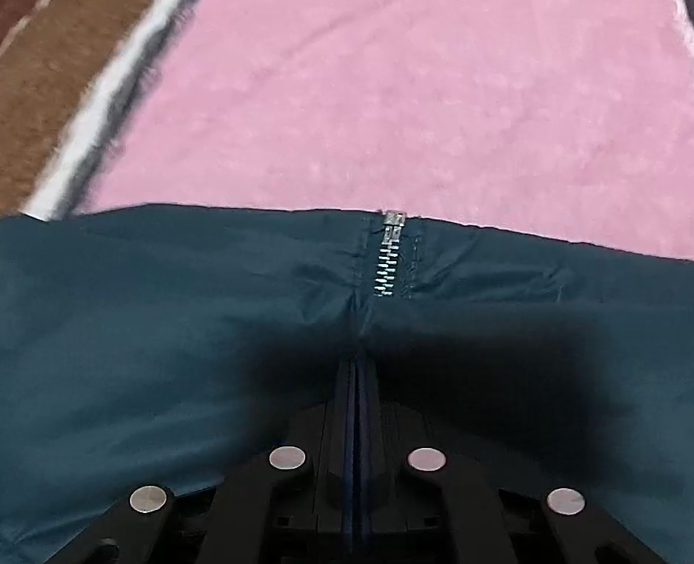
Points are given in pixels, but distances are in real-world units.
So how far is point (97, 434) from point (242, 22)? They're about 25.2 cm apart.
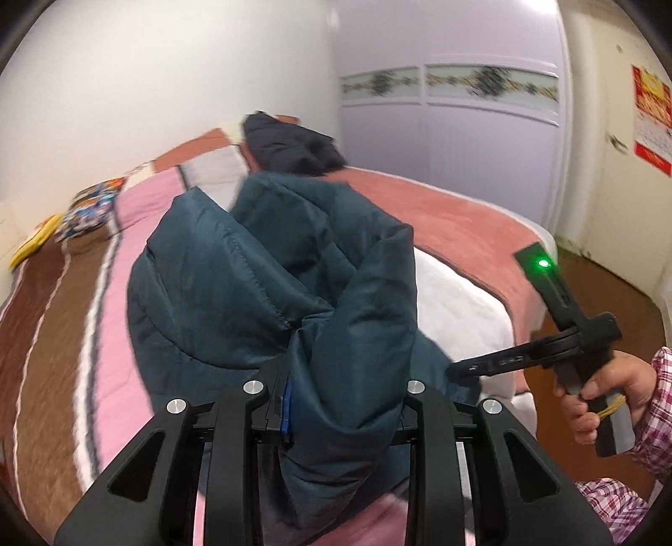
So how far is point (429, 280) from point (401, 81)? They're about 162.3 cm apart.
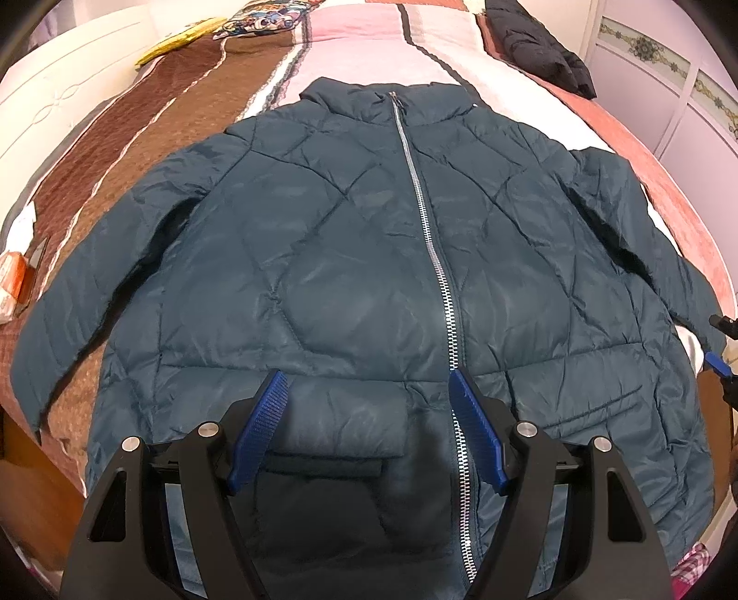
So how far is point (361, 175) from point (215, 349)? They're about 19.2 cm apart.
